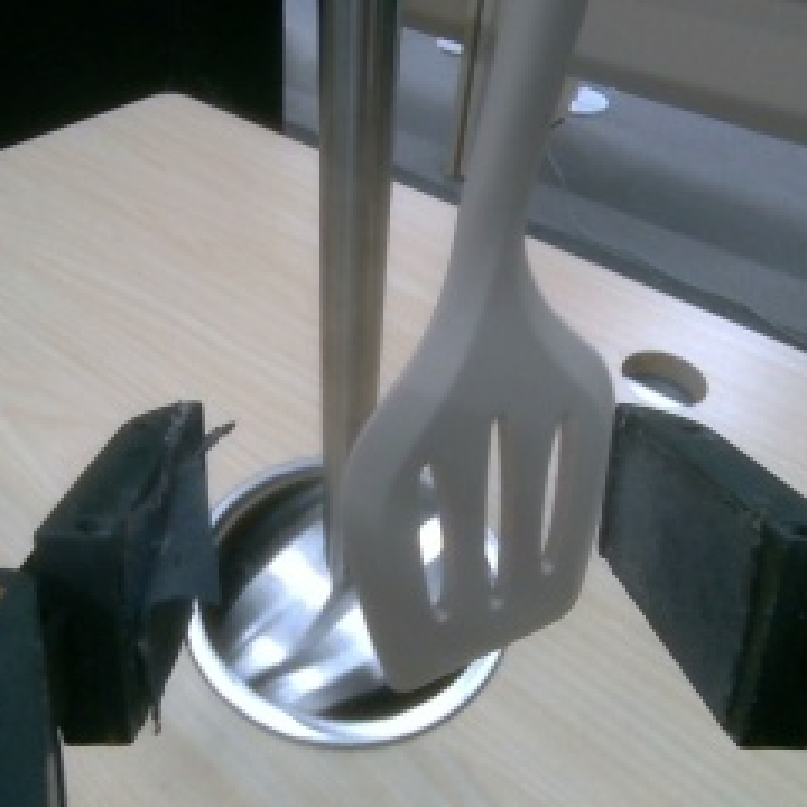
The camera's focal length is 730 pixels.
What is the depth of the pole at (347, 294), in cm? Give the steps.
Physical span ≈ 1.6 cm
Edge pixels: (321, 294), (381, 294)
Apparent span = 381 - 321 = 60 px
Distance from the camera = focal length · physical span / apparent span = 730 · 1.6 / 60 = 19.5 cm
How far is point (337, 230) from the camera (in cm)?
18.5
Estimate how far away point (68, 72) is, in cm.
85.3
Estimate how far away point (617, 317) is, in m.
0.476
